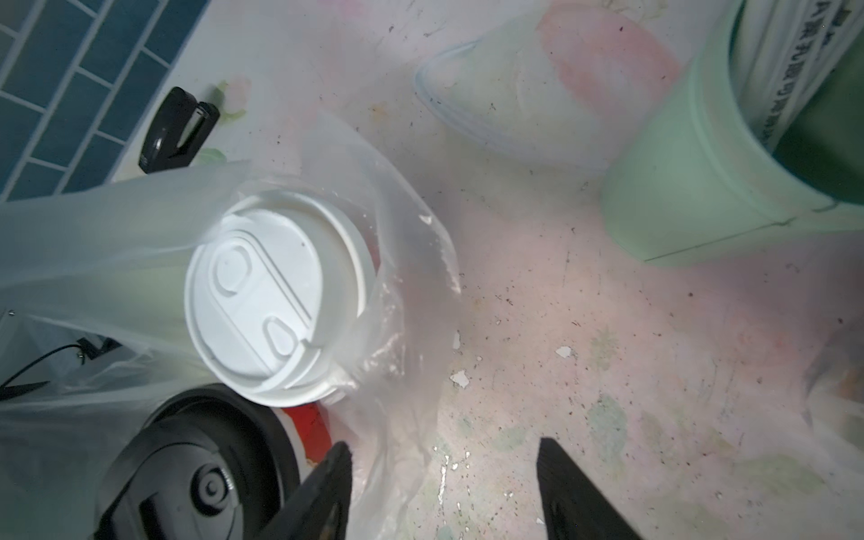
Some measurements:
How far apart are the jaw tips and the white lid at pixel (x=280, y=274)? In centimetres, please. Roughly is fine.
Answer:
approx. 10 cm
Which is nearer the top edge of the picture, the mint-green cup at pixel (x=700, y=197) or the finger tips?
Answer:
the mint-green cup at pixel (x=700, y=197)
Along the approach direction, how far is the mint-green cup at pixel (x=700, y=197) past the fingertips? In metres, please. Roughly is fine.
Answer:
approx. 0.09 m
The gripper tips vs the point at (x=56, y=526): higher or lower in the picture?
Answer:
higher
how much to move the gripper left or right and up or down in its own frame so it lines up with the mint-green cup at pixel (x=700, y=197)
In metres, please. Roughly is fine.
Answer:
0.13 m right / 0.06 m up
